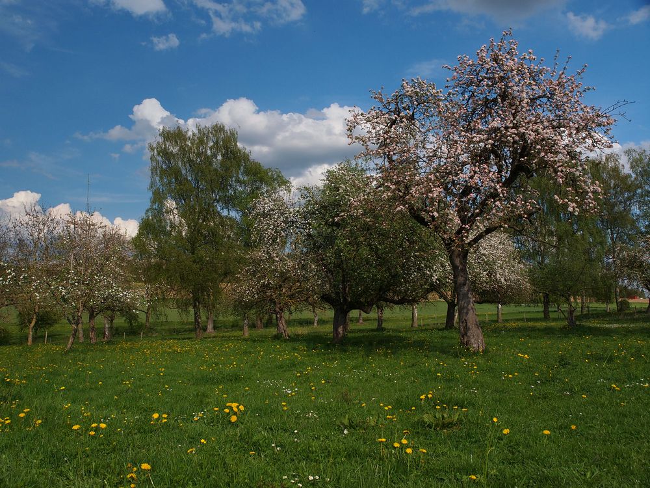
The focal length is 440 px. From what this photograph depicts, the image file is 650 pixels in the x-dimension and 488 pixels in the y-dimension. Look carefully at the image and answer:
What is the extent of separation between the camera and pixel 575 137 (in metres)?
17.8

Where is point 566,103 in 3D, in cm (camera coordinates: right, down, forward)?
(984, -571, 1811)

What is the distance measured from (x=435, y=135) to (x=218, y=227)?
2986 cm

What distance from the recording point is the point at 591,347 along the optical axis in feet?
61.0

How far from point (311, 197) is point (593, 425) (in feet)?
65.4

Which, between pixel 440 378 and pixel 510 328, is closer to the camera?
pixel 440 378

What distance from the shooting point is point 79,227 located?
29.0 meters

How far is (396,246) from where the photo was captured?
23.1m

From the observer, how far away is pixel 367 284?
25.2 m

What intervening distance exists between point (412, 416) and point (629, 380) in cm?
720

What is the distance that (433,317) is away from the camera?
72000mm

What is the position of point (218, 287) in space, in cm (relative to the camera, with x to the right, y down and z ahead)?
(-972, 395, 4062)

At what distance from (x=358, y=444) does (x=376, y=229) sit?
1594cm

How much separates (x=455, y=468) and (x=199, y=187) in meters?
43.6

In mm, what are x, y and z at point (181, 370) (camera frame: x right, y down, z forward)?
(-5311, 4685, 16469)

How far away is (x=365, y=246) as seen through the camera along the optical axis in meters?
23.3

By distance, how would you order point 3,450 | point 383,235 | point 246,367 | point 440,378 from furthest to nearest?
point 383,235, point 246,367, point 440,378, point 3,450

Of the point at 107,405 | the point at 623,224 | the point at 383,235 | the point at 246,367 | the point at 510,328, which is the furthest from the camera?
the point at 623,224

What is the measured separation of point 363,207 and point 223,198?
30.4 m

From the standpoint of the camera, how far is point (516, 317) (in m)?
67.2

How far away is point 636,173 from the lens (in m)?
54.3

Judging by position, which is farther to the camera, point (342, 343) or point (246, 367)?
point (342, 343)
